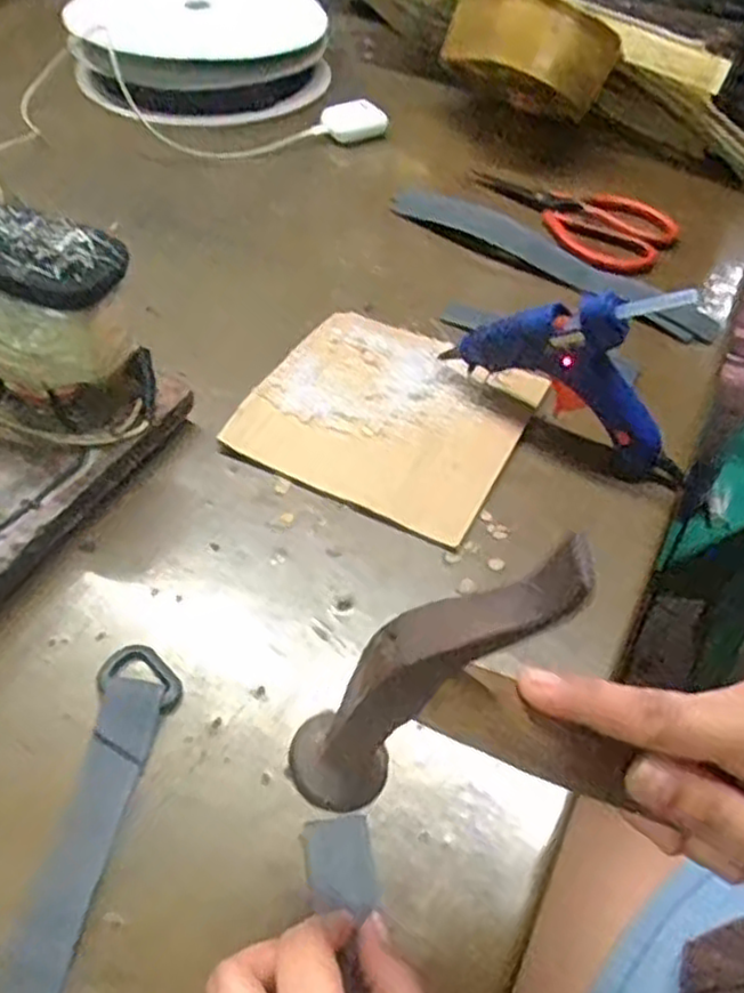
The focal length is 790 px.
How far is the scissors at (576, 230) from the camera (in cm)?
66.6
